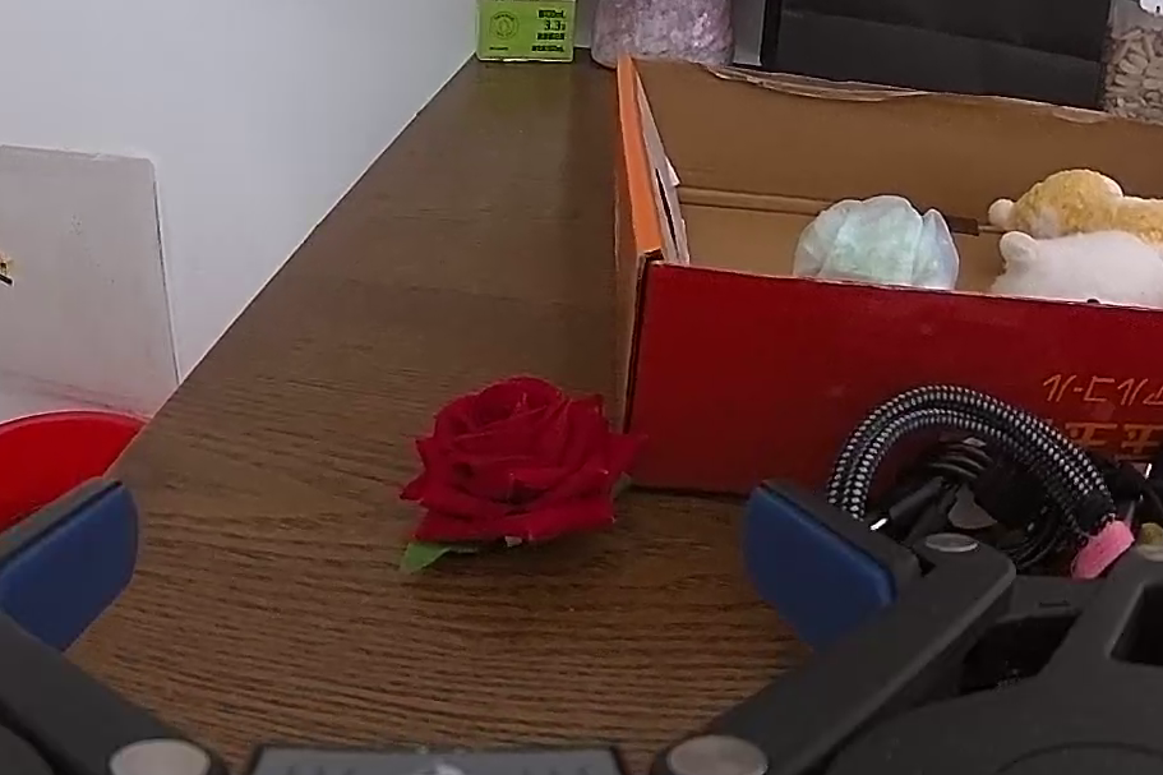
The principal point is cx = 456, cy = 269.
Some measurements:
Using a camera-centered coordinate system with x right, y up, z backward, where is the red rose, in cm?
(1.8, -5.1, -22.8)

